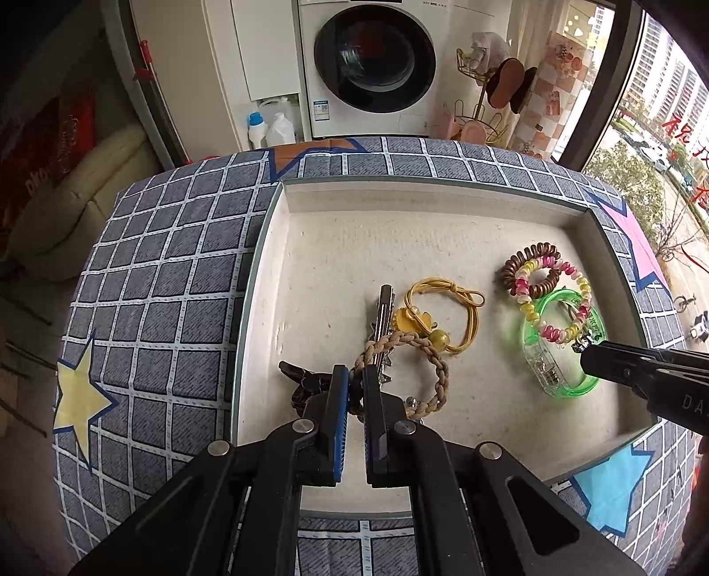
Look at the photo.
Prompt: How far is the tray at (x=399, y=195) to point (x=373, y=396) in centimeters? Format: JSON
Response: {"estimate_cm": 16}

Prompt: Distance of point (x=312, y=526) relative to point (x=217, y=355) in centimeters? Format: JSON
Response: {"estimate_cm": 12}

Prompt: between point (x=240, y=399) and point (x=371, y=244) which is further from camera
Format: JSON
Response: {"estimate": "point (x=371, y=244)"}

